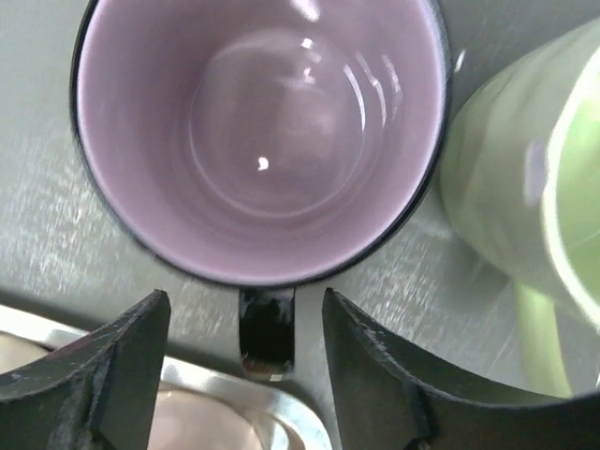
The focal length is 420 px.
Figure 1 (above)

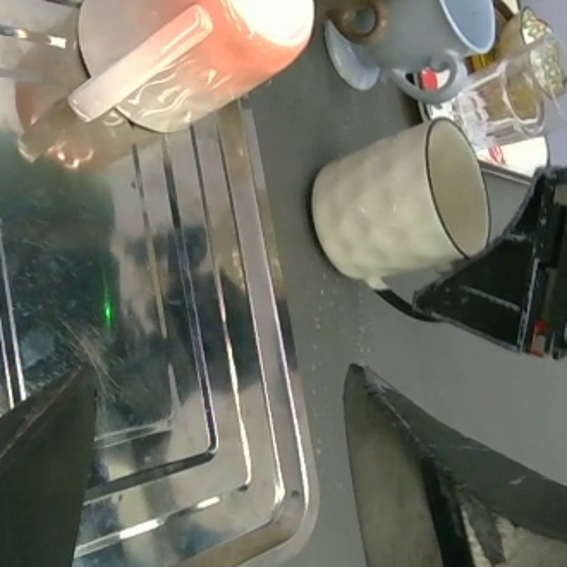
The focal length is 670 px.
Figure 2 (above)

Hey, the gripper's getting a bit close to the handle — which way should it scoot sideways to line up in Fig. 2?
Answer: left
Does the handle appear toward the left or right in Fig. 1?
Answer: right
